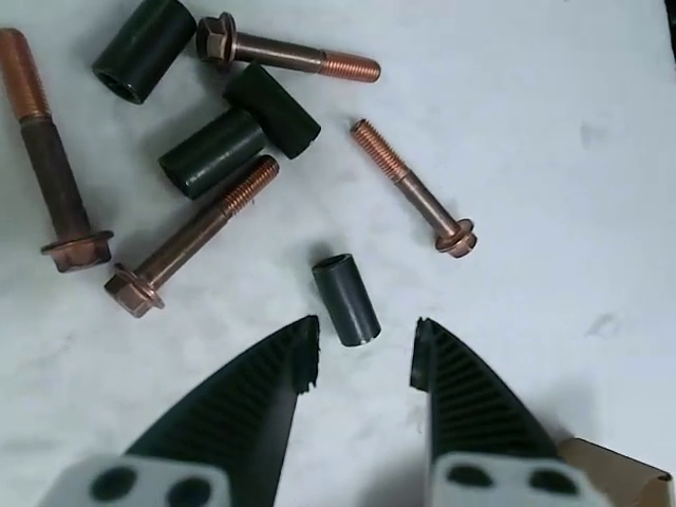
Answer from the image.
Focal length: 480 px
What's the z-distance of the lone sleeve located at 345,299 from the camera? 0.184 m
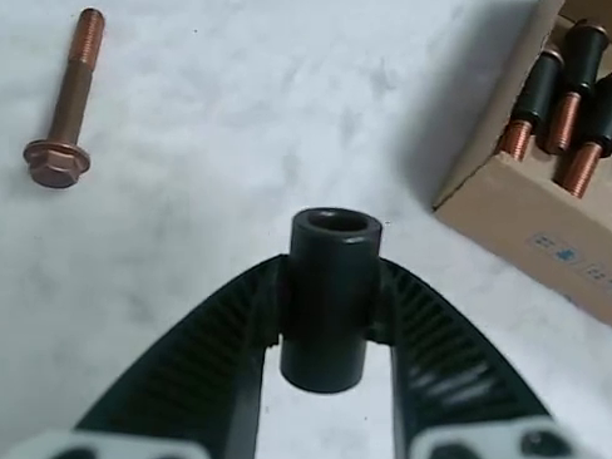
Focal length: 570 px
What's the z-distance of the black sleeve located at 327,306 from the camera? 0.124 m
